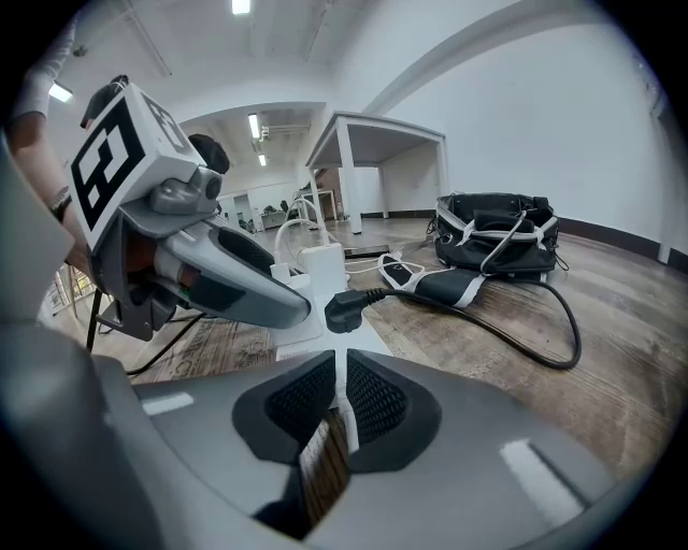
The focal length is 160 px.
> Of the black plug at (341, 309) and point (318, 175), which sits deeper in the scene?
point (318, 175)
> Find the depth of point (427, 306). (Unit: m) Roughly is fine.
0.21 metres
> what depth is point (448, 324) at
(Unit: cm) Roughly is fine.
16 centimetres
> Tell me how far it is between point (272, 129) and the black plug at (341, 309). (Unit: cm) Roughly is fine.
557 centimetres
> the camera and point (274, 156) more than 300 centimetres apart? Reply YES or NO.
YES
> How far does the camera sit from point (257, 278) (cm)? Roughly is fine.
9 centimetres
